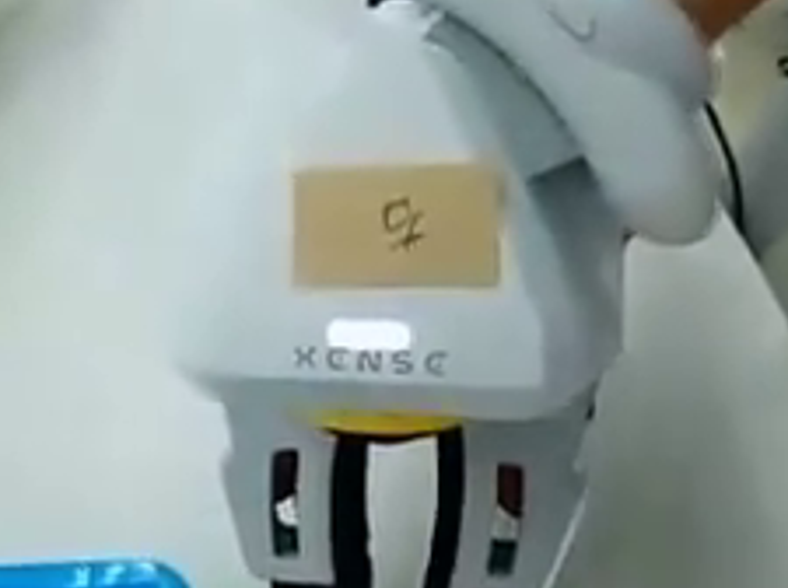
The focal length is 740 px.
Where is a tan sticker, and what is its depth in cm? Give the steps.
Location: (376, 225)
Edges: (295, 227), (499, 227)
Apparent span = 499 - 295 = 204 px
Actual span ≈ 2.5 cm
Distance = focal length × actual span / apparent span = 740 × 2.5 / 204 = 9.1 cm
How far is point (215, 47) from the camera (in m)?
0.48
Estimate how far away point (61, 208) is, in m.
0.38
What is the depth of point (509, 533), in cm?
16.3
